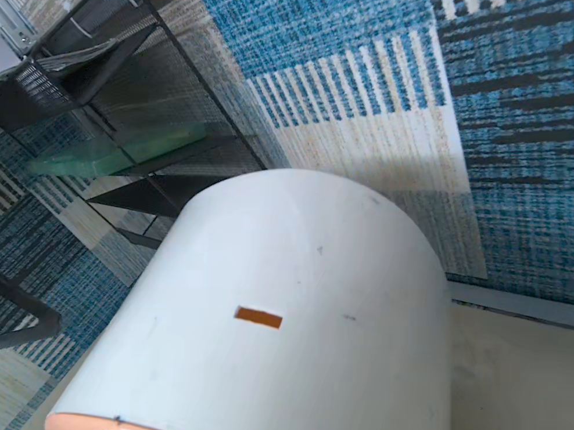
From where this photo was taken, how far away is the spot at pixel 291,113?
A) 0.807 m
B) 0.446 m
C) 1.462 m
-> B) 0.446 m
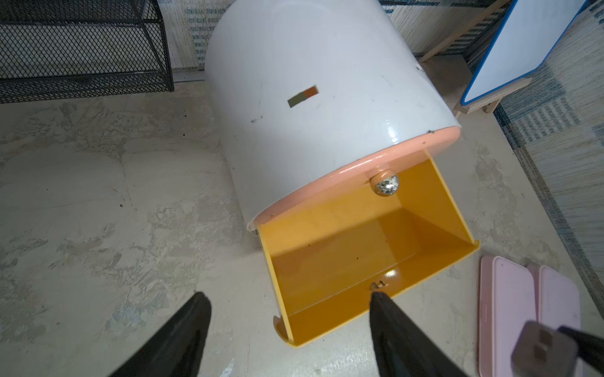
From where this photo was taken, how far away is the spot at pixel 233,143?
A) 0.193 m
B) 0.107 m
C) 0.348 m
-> A) 0.193 m
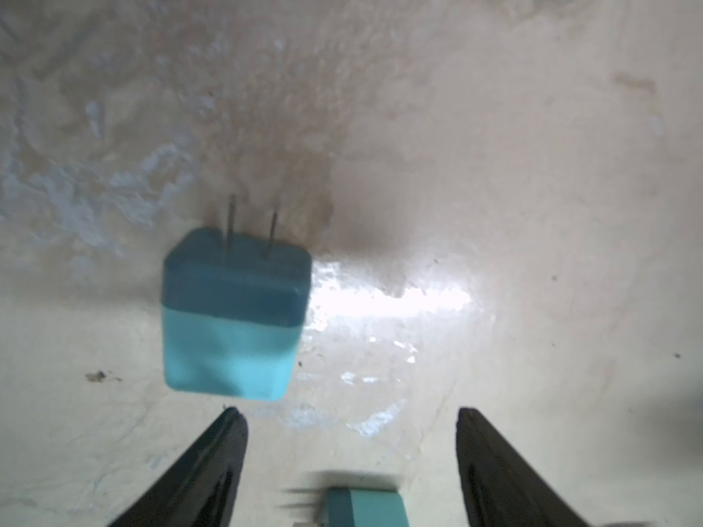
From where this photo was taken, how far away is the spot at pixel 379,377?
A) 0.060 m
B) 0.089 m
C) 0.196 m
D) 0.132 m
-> D) 0.132 m
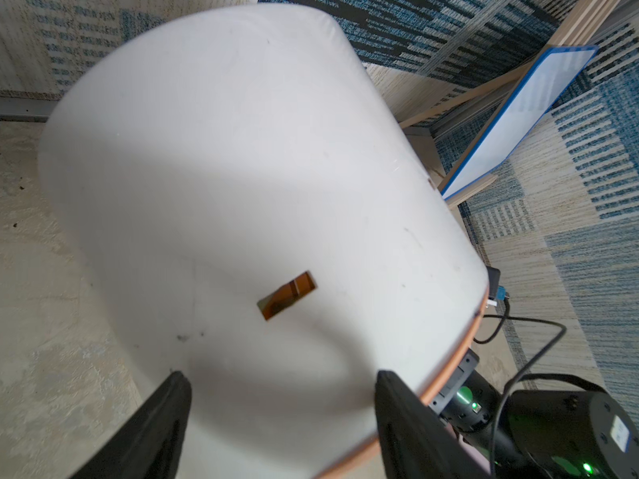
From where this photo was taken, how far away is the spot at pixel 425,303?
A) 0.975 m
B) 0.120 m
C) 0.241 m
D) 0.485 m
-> B) 0.120 m
